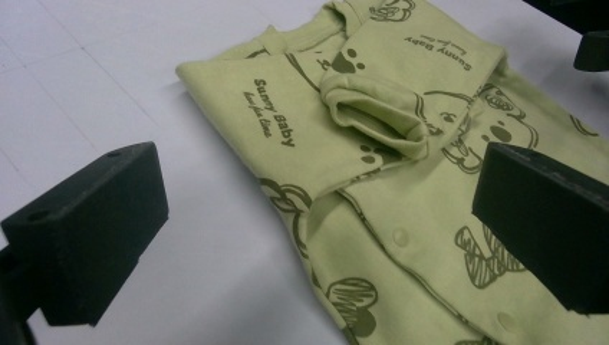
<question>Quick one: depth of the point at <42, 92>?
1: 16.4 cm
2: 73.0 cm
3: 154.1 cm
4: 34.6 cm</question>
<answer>1</answer>
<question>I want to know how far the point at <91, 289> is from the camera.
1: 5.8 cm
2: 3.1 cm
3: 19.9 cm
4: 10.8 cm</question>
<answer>1</answer>
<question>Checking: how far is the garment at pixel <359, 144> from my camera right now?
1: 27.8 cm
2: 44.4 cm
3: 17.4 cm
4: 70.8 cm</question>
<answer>3</answer>
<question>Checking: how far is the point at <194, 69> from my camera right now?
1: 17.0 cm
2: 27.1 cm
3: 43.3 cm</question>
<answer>1</answer>
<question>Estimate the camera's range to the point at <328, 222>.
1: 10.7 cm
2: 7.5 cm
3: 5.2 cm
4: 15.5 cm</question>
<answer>4</answer>
